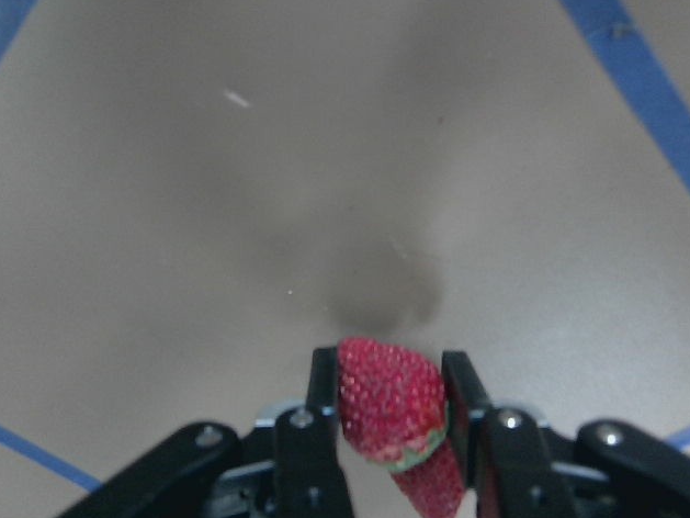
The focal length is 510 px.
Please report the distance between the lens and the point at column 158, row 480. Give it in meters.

0.094 meters

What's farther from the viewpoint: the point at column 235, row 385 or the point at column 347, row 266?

The point at column 235, row 385

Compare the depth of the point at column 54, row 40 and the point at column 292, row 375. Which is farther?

The point at column 292, row 375

